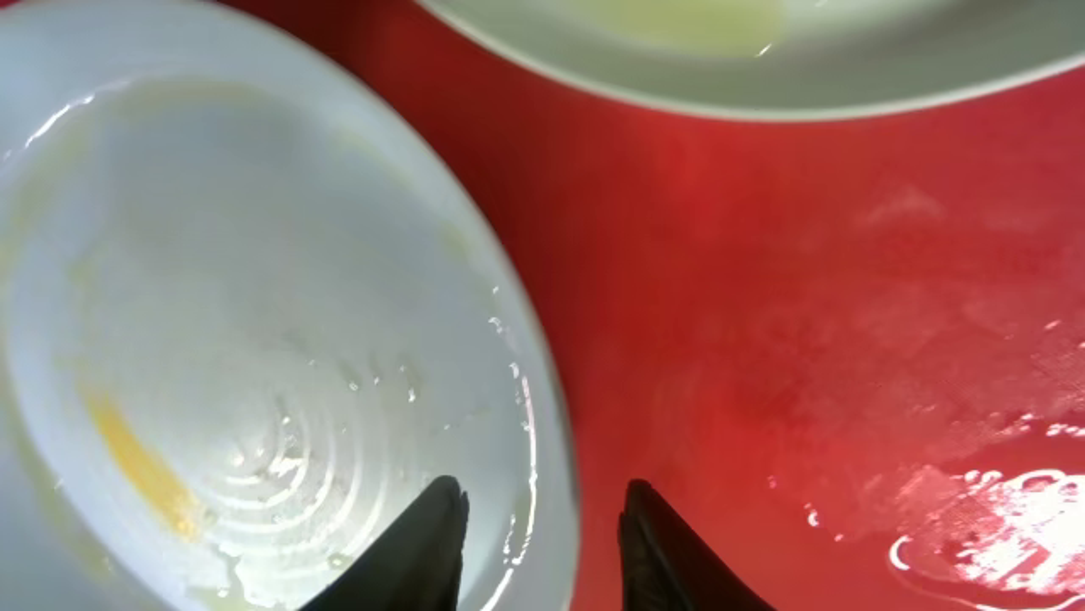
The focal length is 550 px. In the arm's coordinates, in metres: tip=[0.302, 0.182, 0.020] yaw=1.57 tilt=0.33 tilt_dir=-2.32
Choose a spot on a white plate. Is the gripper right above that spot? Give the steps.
White plate: at (277, 358)
Where the gripper would land: (560, 454)
Gap right in the image ≈ -0.064 m
Gap up in the image ≈ 0.016 m
Image right, in the arm's axes = (cos(yaw), sin(yaw)) = (cos(1.57), sin(1.57)) = (0.001, 1.000)
Image up, in the arm's axes = (-sin(yaw), cos(yaw)) = (-1.000, 0.001)
Move = gap right · image right + gap up · image up = -0.064 · (0.001, 1.000) + 0.016 · (-1.000, 0.001) = (-0.016, -0.064) m
Goal = tip + move = (0.302, 0.182) + (-0.016, -0.064) = (0.286, 0.118) m
Length of the move = √((-0.016)² + (-0.064)²) = 0.066 m
Lined up (within 0.02 m)? 0.066 ≥ 0.02, so no
